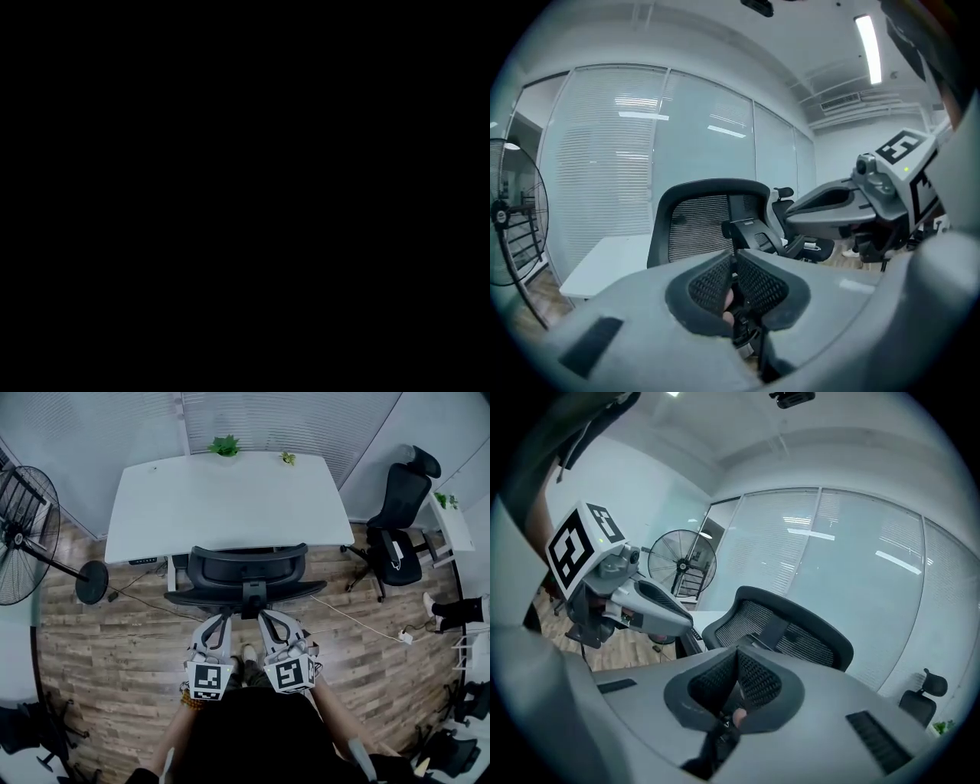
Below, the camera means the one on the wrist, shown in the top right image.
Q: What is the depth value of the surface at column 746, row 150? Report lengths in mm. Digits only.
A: 1247
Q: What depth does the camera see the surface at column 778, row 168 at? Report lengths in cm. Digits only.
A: 158.5
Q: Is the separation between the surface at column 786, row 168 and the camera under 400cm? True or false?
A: True
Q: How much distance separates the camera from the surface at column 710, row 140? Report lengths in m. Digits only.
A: 1.013
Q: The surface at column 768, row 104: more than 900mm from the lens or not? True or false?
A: True
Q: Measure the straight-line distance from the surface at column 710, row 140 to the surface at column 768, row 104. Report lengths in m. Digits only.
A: 1.154
